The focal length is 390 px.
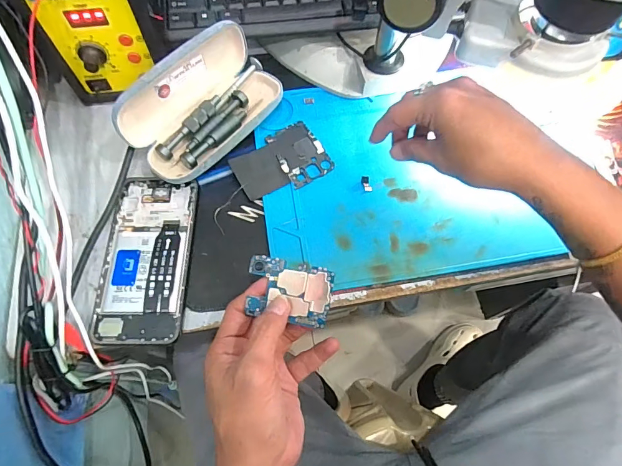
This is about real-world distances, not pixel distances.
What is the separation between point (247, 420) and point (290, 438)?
0.044m

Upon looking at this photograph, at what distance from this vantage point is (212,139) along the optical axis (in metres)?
0.396

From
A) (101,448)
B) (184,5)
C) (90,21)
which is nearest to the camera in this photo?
(90,21)

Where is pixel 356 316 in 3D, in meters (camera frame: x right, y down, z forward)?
(0.117, 0.215, 1.012)

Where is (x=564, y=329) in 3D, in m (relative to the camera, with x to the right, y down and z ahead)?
(0.348, 0.132, 0.539)

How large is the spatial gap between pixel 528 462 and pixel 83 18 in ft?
2.088

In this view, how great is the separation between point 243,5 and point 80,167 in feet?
0.785

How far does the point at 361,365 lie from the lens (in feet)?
3.321

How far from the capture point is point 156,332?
33.2 cm

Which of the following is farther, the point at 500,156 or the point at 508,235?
the point at 508,235

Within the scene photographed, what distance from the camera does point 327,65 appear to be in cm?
43.4

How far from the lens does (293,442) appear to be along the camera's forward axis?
0.927 ft

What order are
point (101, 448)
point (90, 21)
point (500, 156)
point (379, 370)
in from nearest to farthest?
1. point (500, 156)
2. point (90, 21)
3. point (101, 448)
4. point (379, 370)

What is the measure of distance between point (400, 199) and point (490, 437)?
31.9 centimetres

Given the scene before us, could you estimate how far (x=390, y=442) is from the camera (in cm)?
55.7

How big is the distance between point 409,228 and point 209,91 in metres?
0.253

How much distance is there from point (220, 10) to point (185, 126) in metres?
0.130

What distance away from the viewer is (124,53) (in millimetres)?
384

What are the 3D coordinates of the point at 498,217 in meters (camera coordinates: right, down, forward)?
(0.182, -0.015, 0.380)

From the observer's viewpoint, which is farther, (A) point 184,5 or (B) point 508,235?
(A) point 184,5

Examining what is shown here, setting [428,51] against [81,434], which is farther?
[428,51]

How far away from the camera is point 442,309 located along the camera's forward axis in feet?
3.488

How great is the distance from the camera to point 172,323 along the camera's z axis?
335mm
